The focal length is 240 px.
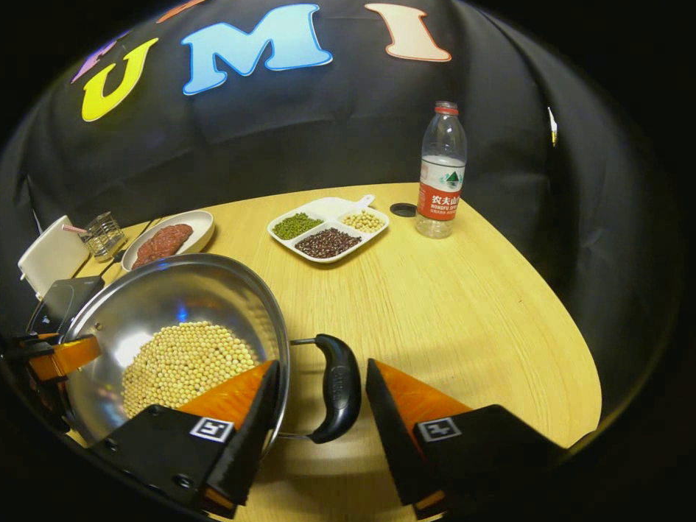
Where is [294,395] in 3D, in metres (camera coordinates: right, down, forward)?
(-0.042, 0.128, 0.165)

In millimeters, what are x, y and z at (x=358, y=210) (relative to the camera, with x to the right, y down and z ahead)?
(19, -99, 404)

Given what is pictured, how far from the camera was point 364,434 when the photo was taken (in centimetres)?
13.3

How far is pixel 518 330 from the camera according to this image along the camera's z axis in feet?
0.65

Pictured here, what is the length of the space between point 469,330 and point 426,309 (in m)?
0.05

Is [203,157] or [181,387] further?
[203,157]

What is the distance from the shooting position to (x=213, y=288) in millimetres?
197

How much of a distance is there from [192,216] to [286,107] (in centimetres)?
34.7

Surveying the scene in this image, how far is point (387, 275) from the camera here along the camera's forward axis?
11.23 inches

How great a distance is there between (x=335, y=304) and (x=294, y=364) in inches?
3.44

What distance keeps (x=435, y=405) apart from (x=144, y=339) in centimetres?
28.5

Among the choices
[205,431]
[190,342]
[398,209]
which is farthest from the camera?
[398,209]

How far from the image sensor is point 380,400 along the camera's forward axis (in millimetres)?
100

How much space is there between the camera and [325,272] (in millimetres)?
296

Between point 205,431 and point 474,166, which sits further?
point 474,166

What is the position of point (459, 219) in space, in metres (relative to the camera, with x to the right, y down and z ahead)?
(0.204, -0.084, 0.389)

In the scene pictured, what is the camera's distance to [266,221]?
421mm

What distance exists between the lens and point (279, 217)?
1.284ft

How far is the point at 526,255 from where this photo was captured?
0.63 m

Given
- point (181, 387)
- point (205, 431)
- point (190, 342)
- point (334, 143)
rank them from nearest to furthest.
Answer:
point (205, 431) < point (181, 387) < point (190, 342) < point (334, 143)

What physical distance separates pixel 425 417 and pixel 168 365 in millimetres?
227

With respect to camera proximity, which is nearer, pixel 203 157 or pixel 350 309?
pixel 350 309

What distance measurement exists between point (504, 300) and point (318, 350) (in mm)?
219
